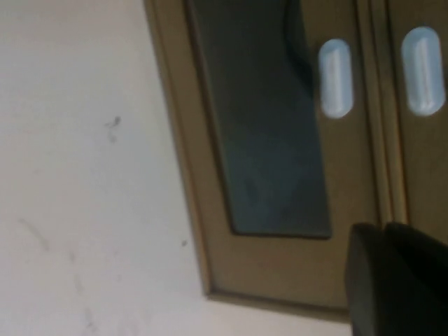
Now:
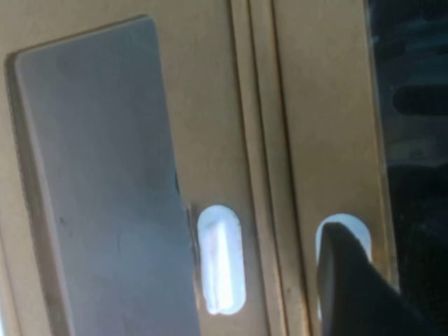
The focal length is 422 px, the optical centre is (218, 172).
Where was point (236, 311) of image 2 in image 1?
[345, 113]
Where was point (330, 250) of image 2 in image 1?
on the gripper
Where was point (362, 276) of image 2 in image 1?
on the gripper
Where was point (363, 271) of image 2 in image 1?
on the gripper
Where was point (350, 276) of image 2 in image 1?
on the gripper
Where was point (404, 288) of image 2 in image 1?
on the gripper
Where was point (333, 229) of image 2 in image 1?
on the gripper
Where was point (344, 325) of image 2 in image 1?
on the gripper
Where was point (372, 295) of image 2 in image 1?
on the gripper
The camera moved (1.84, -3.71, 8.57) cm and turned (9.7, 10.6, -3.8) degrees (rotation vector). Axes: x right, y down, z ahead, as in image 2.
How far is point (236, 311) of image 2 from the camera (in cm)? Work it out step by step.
In image 1: (345, 113)
Lens distortion: small
With the camera's turn undone = (345, 113) rotated by (-9.7, -10.6, 3.8) degrees = (264, 191)
Shift in y = 191 - 311 = -120 px
Pixels from centre = 191 - 172 = 19 px
Depth = (focal length · move down - pixels from centre · move ahead) / shift = (422 · (-3.71) - 19 · 8.57) / (-120) = (-1565.62 - 162.83) / (-120) = -1728.45 / (-120) = 14.4 cm
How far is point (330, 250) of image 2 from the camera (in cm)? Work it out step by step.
In image 1: it moves with the camera, so can't triangulate
Depth ≈ 10.6 cm
